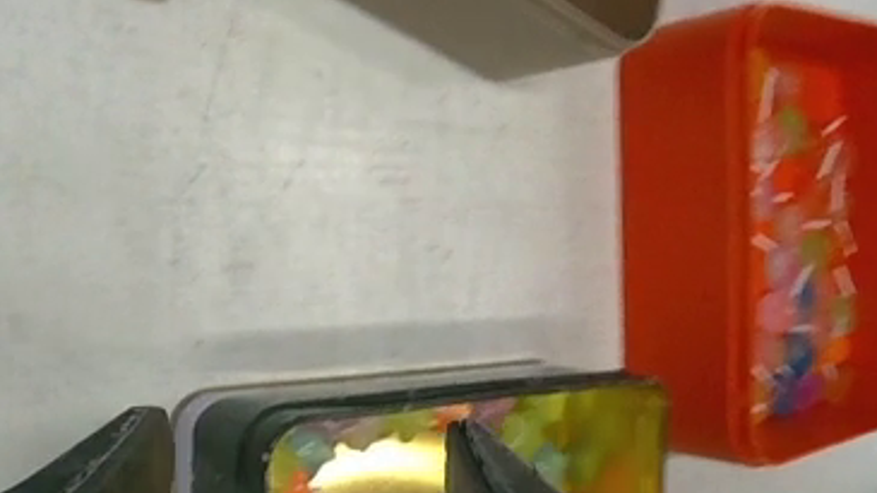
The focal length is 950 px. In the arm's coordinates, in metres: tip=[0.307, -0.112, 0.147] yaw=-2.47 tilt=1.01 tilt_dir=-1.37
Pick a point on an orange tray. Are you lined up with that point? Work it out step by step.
Orange tray: pixel (786, 135)
Spot straight below the gripper: (39, 376)
Offset right in the picture ≈ 0.371 m
Offset up in the picture ≈ 0.105 m
Picture right, in the arm's axes = (cos(yaw), sin(yaw)) = (cos(-2.47), sin(-2.47)) = (-0.783, -0.622)
Picture up, in the arm's axes = (-sin(yaw), cos(yaw)) = (0.622, -0.783)
Move = offset right × picture right + offset up × picture up = 0.371 × (-0.783, -0.622) + 0.105 × (0.622, -0.783) = (-0.225, -0.313) m
Goal = tip + move = (0.307, -0.112) + (-0.225, -0.313) = (0.082, -0.425) m
Distance to move = √((-0.225)² + (-0.313)²) = 0.385 m
Lined up (within 0.02 m)? 0.385 ≥ 0.02, so no
